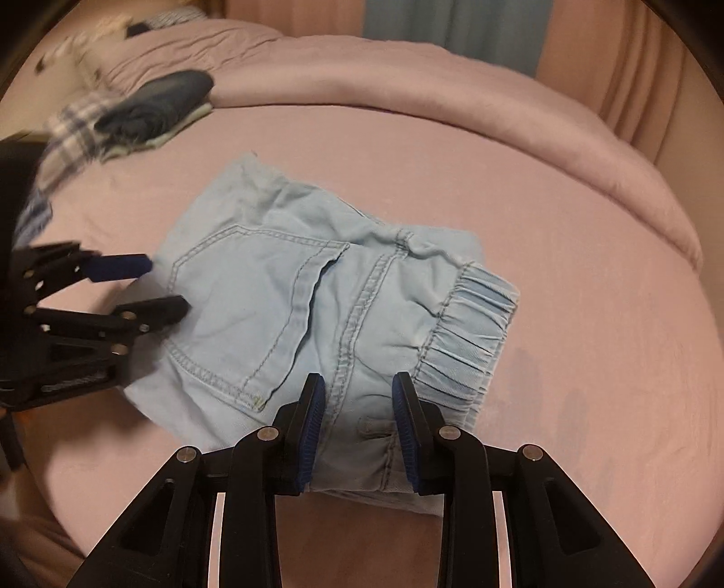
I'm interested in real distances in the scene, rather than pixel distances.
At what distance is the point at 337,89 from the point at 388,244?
38.8 centimetres

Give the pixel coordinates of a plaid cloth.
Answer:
[73, 122]

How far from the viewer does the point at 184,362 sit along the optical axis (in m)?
0.125

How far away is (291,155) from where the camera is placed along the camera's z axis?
0.886ft

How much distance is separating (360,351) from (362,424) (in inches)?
1.20

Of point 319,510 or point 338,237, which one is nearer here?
point 319,510

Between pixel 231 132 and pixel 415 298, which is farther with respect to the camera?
pixel 231 132

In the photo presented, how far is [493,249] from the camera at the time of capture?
7.75 inches

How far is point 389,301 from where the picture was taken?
125 millimetres

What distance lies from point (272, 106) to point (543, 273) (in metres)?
0.491

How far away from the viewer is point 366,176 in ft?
0.808

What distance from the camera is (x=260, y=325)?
134 millimetres

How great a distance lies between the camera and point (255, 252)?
15.8 cm

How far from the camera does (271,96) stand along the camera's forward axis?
376 millimetres

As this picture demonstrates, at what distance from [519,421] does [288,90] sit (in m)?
0.542

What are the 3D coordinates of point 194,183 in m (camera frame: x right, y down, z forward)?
(-0.176, -0.133, 0.239)

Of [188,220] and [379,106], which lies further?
[379,106]

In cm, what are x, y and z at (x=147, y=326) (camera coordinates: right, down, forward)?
(-11.1, 0.9, 11.6)
